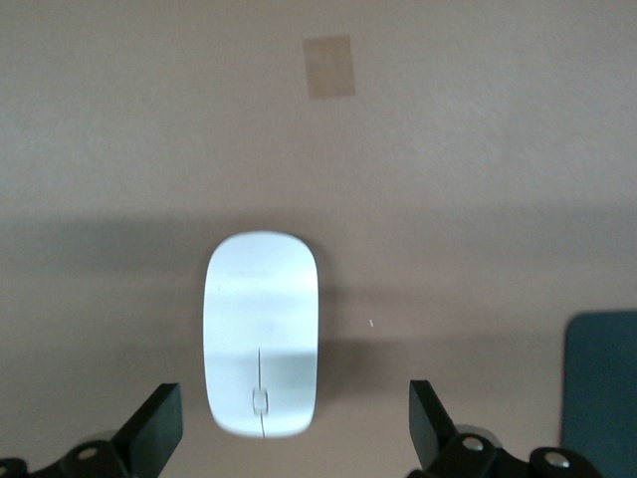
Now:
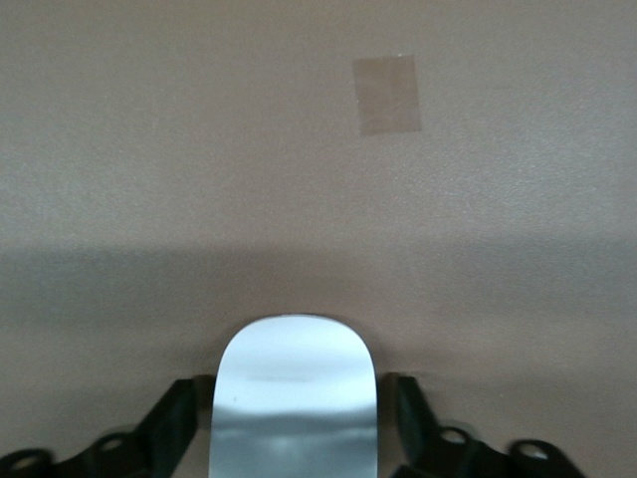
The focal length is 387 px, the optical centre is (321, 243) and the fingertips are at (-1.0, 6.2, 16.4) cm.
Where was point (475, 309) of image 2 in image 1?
[398, 244]
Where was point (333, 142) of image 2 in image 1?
[289, 104]
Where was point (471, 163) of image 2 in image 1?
[393, 120]
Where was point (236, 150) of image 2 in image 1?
[216, 111]
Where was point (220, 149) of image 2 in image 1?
[204, 112]
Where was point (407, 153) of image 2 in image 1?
[344, 112]
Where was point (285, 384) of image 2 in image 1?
[253, 279]
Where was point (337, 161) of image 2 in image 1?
[292, 119]
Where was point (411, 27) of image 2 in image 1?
[347, 12]
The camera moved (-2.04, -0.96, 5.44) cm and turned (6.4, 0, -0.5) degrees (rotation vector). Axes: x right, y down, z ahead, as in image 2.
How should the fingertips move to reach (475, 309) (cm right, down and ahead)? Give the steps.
Same point in image 1: (398, 244)
Lens distortion: small
Without the rotation = (398, 244) rotated by (-6.4, 0, 0.5) degrees = (398, 288)
Disparity in x = 398 - 475 = -77 px
Pixels from centre = 398 - 321 = 77 px
Depth = (focal length * move right - pixels from centre * move ahead) / disparity = (387 * (-2.04) - 77 * 5.44) / (-77) = (-789.48 - 418.88) / (-77) = -1208.36 / (-77) = 15.7 cm
Right of the camera = (x - centre x) * depth / focal length = (475 - 321) * 15.7 / 387 = 6.2 cm
Down from the camera = (y - centre y) * depth / focal length = (309 - 243) * 15.7 / 387 = 2.7 cm
Offset = (right, down, depth) - fingertips = (6.2, 2.7, 15.7) - (-1.0, 6.2, 16.4) = (7.2, -3.5, -0.7) cm
Would the fingertips close on that exact spot? no
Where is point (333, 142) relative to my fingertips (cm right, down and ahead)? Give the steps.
Same point in image 1: (289, 104)
Lens distortion: small
Without the rotation = (289, 104) rotated by (-6.4, 0, 0.5) degrees = (291, 151)
Disparity in x = 291 - 333 = -42 px
Pixels from centre = 291 - 321 = -30 px
Depth = (focal length * move right - pixels from centre * move ahead) / disparity = (387 * (-2.04) - (-30) * 5.44) / (-42) = (-789.48 - (-163.2)) / (-42) = -626.28 / (-42) = 14.9 cm
Right of the camera = (x - centre x) * depth / focal length = (333 - 321) * 14.9 / 387 = 0.5 cm
Down from the camera = (y - centre y) * depth / focal length = (142 - 243) * 14.9 / 387 = -3.9 cm
Offset = (right, down, depth) - fingertips = (0.5, -3.9, 14.9) - (-1.0, 6.2, 16.4) = (1.5, -10.1, -1.5) cm
Would the fingertips close on that exact spot? no
